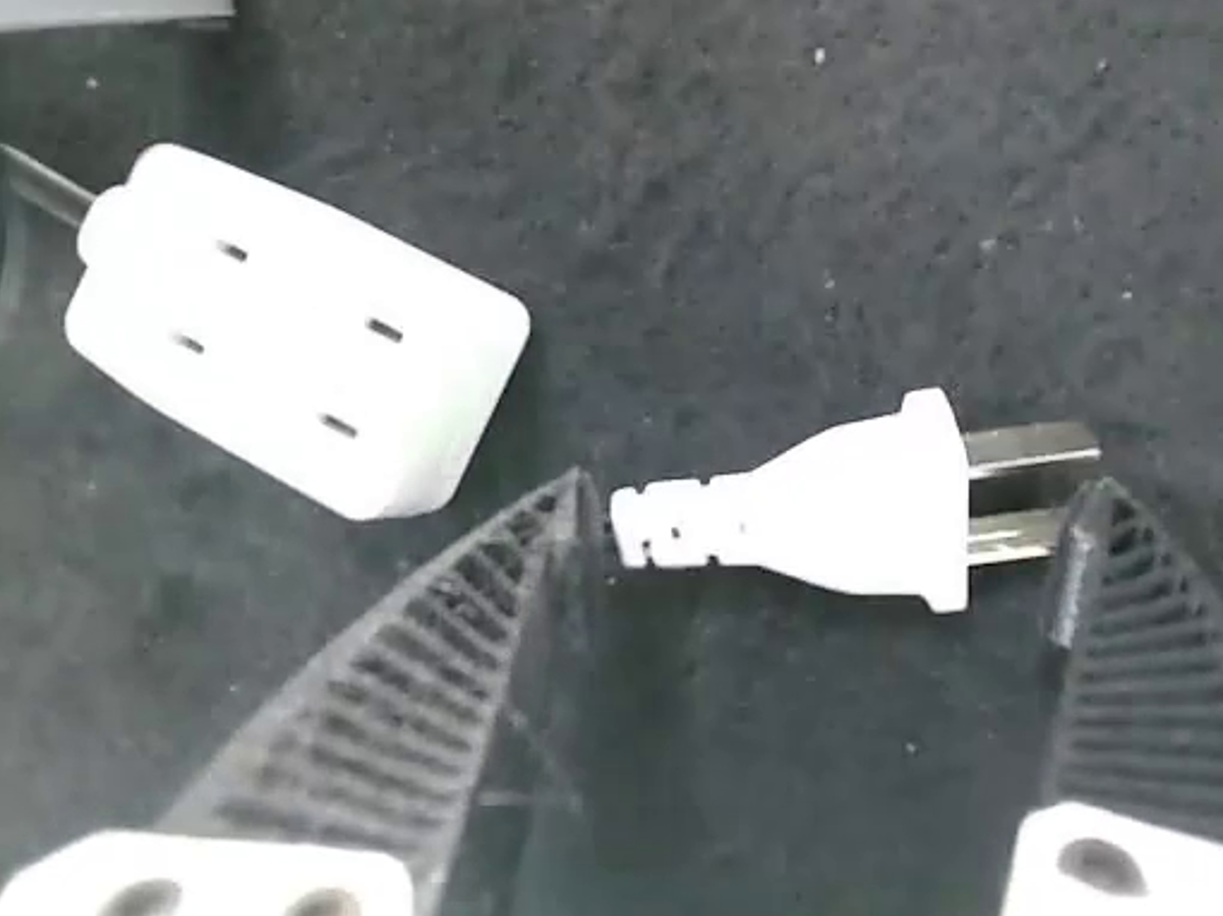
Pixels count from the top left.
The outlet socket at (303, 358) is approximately 3.0 centimetres in width.
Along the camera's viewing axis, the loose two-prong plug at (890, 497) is 11.8 centimetres out.
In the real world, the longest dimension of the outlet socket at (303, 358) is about 5.3 centimetres.
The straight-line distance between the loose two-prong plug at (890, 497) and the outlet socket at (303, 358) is 6.7 centimetres.
